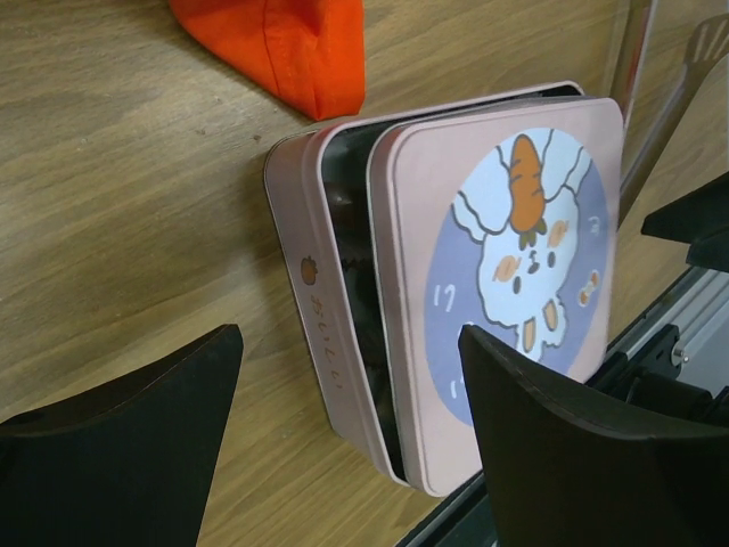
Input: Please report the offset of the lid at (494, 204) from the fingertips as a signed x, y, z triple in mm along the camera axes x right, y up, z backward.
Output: (67, 54, -62)
